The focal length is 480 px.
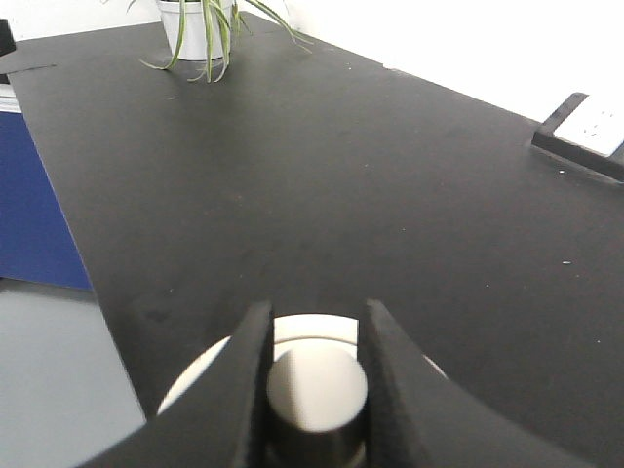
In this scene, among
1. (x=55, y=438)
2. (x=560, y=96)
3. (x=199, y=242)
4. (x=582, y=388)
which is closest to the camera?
(x=582, y=388)

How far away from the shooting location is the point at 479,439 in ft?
0.22

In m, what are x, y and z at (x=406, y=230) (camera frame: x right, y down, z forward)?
(0.109, 0.015, 0.572)

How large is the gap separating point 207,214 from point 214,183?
8.0cm

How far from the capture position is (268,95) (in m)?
0.97

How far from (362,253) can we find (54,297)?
1387 millimetres

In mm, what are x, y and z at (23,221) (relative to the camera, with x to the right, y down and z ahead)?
(-779, 11, 1299)

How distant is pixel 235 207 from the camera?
616mm

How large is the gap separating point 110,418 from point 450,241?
104.8 cm

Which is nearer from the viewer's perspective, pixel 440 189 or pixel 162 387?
pixel 162 387

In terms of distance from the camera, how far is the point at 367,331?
11.0cm

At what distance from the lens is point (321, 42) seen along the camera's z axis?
130.5 centimetres

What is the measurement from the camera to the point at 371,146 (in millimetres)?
764

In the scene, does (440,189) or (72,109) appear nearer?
(440,189)

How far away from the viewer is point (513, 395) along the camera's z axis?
0.38 meters

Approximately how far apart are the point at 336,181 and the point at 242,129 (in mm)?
241

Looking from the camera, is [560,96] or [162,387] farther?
[560,96]

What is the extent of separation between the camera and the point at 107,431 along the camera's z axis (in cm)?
118.1

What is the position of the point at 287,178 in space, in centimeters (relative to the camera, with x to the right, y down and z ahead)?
(-3.8, -5.5, 67.8)

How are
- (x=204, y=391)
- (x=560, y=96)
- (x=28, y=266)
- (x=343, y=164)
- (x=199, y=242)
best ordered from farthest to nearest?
(x=28, y=266) > (x=560, y=96) > (x=343, y=164) > (x=199, y=242) > (x=204, y=391)

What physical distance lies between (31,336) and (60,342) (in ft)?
0.32

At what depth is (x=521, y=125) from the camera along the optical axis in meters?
0.83

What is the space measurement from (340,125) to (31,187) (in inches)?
33.70
